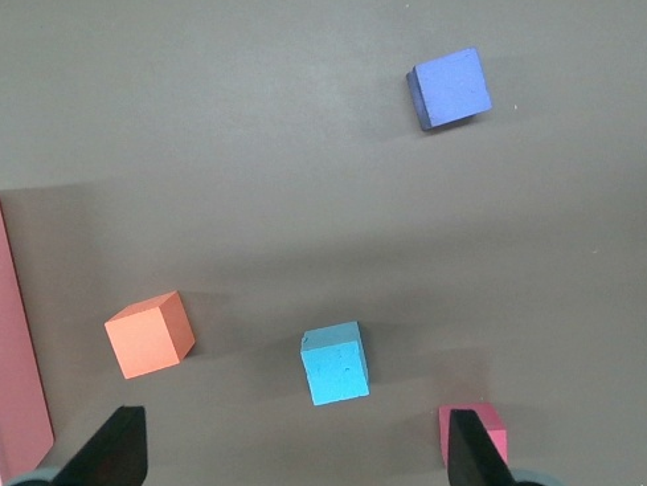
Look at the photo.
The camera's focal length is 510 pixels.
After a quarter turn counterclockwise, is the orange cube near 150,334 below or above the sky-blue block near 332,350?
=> below
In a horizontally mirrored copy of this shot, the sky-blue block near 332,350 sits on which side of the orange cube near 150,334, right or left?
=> left
